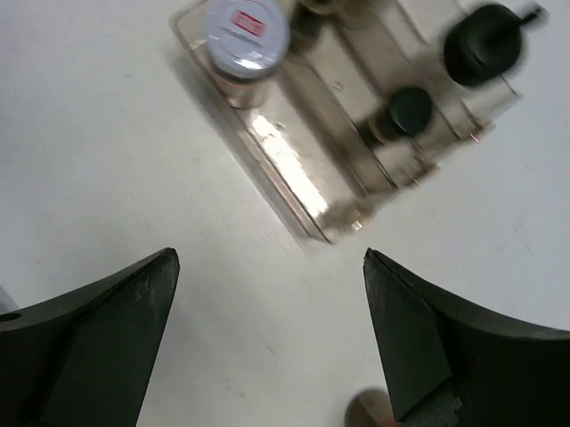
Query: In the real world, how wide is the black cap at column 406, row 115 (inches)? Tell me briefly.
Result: Looks like 1.4 in.
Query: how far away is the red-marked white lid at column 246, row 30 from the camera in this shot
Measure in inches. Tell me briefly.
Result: About 9.9 in.
